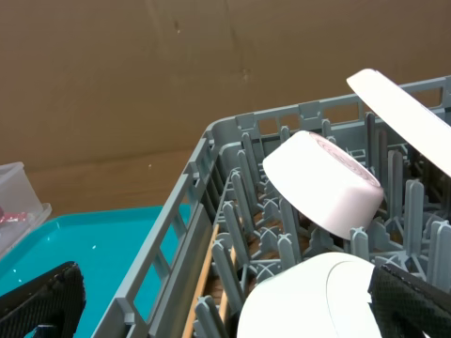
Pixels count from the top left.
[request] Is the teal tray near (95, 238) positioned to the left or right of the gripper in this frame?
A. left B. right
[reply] A. left
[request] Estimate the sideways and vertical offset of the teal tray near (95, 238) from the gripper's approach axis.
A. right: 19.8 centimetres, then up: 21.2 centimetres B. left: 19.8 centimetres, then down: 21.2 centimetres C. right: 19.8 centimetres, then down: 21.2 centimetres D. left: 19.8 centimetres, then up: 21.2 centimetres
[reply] B. left: 19.8 centimetres, then down: 21.2 centimetres
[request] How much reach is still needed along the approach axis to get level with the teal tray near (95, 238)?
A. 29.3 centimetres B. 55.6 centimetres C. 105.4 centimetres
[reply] A. 29.3 centimetres
